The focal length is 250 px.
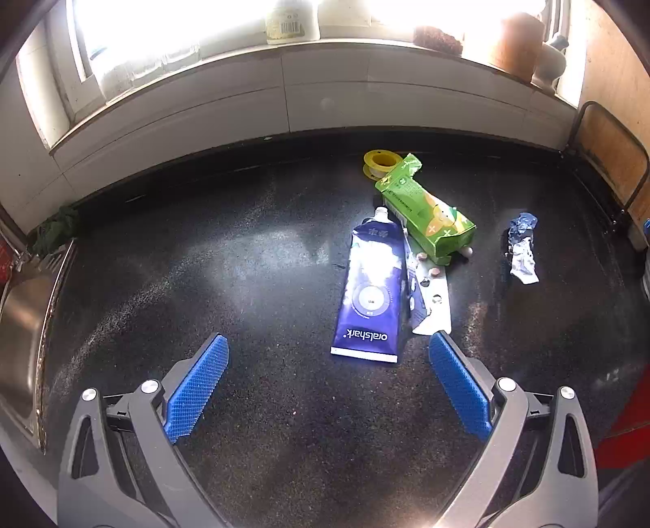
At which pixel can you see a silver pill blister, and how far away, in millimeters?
[435,297], 219 millimeters

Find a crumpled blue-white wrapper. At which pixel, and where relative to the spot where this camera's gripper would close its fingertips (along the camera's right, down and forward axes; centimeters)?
(521,248), offset (21.7, -5.1, 8.4)

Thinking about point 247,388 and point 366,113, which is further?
point 366,113

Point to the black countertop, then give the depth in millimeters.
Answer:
(244, 264), 248 millimeters

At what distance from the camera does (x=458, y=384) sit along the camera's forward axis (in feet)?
0.249

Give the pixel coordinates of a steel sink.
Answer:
[20, 325]

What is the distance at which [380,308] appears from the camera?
8.15 inches

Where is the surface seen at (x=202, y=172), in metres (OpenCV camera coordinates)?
(-0.192, -0.141, 0.334)

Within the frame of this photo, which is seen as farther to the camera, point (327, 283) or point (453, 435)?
point (327, 283)

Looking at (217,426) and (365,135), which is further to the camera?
(365,135)

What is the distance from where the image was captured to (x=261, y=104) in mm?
283

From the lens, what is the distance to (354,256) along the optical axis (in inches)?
9.31

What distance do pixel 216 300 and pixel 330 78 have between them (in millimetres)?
308

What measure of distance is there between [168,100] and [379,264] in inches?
13.76

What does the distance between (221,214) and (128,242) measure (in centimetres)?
15.8

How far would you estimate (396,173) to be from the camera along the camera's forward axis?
0.269 m

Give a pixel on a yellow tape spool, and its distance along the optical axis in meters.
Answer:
(380, 161), 0.332 meters

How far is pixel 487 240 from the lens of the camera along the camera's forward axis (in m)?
0.259

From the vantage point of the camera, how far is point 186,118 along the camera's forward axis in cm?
26.9

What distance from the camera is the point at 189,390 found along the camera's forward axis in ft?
0.229

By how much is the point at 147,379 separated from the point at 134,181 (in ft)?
1.054

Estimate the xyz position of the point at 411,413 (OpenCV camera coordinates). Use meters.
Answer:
(0.068, 0.119, 0.163)

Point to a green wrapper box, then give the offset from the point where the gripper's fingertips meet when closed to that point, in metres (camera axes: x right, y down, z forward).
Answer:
(427, 213), offset (0.101, -0.084, 0.101)
